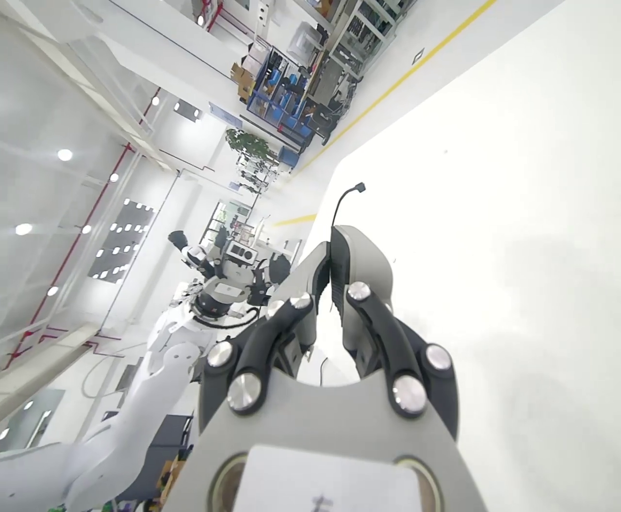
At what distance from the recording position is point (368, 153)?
635 millimetres

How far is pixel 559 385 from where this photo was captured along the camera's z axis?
16.4cm

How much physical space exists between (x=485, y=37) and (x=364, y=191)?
172.5 cm

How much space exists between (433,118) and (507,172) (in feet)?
0.77

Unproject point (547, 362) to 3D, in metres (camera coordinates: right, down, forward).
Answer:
(0.175, 0.099, 0.173)

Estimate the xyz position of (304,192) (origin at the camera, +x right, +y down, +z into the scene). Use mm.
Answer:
(-444, -864, 3994)

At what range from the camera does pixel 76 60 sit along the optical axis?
359.8cm

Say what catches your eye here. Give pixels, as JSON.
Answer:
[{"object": "zip tie", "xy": [340, 197]}]

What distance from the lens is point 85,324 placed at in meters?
5.50

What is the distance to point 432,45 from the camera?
1.95m

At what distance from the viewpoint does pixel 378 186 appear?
51.3cm

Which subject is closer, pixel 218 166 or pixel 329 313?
pixel 329 313

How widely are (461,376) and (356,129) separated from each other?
122.25 inches

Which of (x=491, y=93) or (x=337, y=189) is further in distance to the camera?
(x=337, y=189)

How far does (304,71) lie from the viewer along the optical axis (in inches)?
148.30

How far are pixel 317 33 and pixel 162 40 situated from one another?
2.67 m

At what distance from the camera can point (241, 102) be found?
4.23 metres
